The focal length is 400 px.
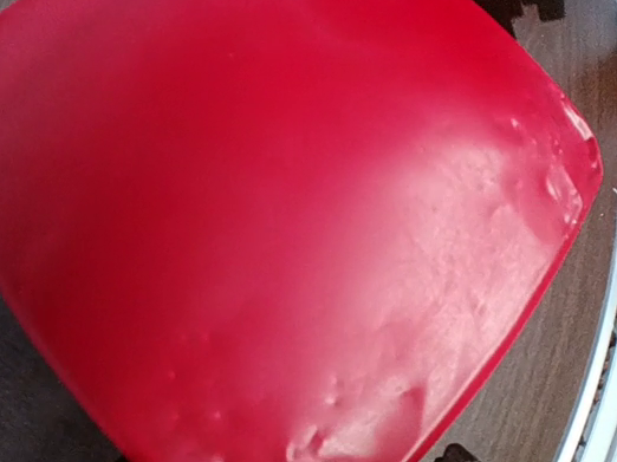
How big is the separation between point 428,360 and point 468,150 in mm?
59

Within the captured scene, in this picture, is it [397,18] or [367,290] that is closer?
[367,290]

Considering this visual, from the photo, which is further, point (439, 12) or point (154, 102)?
point (439, 12)

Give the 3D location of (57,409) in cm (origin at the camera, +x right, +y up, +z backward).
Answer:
(-9.4, -6.5, -11.8)

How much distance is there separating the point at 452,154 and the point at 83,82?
10.0cm

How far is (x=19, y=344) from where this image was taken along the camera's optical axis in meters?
0.122

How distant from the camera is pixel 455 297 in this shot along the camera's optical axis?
0.089 meters

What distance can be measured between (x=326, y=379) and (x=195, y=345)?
0.028m

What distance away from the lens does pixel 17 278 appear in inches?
2.85

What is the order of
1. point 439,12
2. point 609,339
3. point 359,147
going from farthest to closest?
point 609,339 → point 439,12 → point 359,147

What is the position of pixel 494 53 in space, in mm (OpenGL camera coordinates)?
(65, 63, -120)

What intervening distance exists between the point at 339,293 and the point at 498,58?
0.101 meters

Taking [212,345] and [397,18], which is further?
[397,18]

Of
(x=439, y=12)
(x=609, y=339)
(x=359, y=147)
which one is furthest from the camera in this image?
(x=609, y=339)

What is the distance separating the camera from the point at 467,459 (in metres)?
0.077

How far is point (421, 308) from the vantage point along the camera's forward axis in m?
0.087

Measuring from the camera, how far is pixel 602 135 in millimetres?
231

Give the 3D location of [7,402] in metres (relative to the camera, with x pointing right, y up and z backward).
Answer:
(-0.117, -0.064, -0.113)

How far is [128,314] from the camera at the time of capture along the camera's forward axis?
0.248 feet

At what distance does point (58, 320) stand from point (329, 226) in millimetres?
64

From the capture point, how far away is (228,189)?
0.088 m

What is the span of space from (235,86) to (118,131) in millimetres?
31

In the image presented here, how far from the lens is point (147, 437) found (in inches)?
2.56
